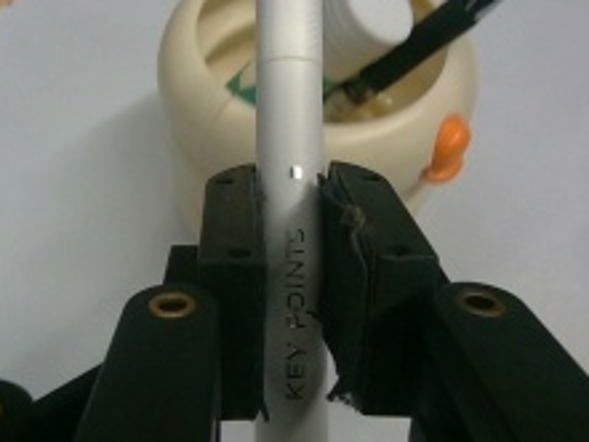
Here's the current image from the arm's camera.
Report the depth value at the spot at x=454, y=3. Answer in millimeters. Reply in plain English.
The spot at x=454, y=3 has a depth from the camera of 170 mm.
Is the white pen near x=286, y=142 farther from the camera than the holder near x=206, y=86, or is it the other way around? Reply in plain English.
Looking at the white pen near x=286, y=142 and the holder near x=206, y=86, the one further back is the holder.
Relative to the camera, is the spot at x=238, y=155 farther off than the spot at x=134, y=1?
no
Based on this photo, what's the distance between the holder near x=206, y=86 and the spot at x=454, y=3 (millimeters)? Reply in plain English.
Going straight from the holder near x=206, y=86 to the spot at x=454, y=3 covers 76 mm.
At what distance from the camera does the spot at x=518, y=121 appear (millimeters)? Reply in plain English.
In this image, the depth of the spot at x=518, y=121 is roughly 297 mm.
What's the camera's distance to the spot at x=403, y=137 (millimeters)? Reply in plain English.
The distance between the lens and the spot at x=403, y=137 is 164 mm.
Estimate, in the real 3D scene, the distance from the spot at x=518, y=121 to the white pen near x=286, y=142. Answer in millimeters. Reply in plain English.
A straight line from the spot at x=518, y=121 to the white pen near x=286, y=142 would be 240 mm long.
